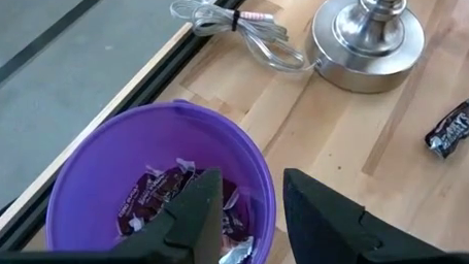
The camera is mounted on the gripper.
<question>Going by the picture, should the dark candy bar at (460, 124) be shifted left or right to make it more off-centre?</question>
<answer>Right</answer>
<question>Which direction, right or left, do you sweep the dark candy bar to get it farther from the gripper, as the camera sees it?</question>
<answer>Right</answer>
